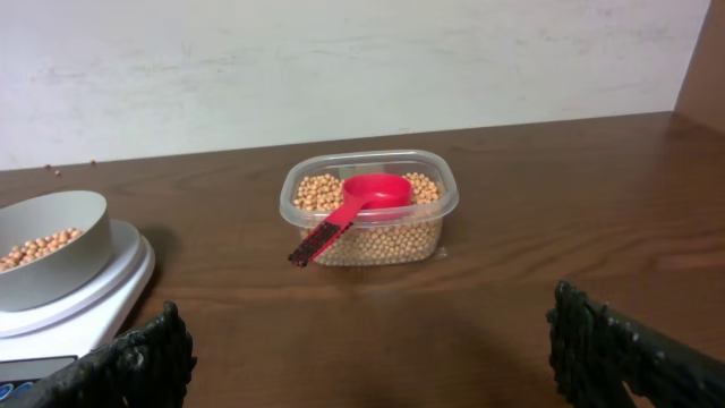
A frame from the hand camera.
**Question:** How much does the wrist need to advance for the fingertips to be even with the red scoop at <378, 190>, in centimetres?
**Answer:** 24.7 cm.

**Question:** How much does the wrist need to advance for the fingertips to be even with the scale at <51, 333>, in centimetres?
**Answer:** 14.1 cm.

**Question:** How much does the wrist need to advance for the fingertips to be even with the bowl at <43, 279>, in centimetres?
**Answer:** 15.0 cm.

**Question:** Compared with the jaws, is the red scoop at <378, 190> on the left or the right?
**Answer:** Right.

**Question:** Tell me whether the bowl at <43, 279> is left or right of the end effector.
**Answer:** Left.

**Question:** Q: lateral offset of the scale at <51, 333> from the end effector's fingertips. Report lengths in centimetres.
**Answer:** Left: 24.0 cm.

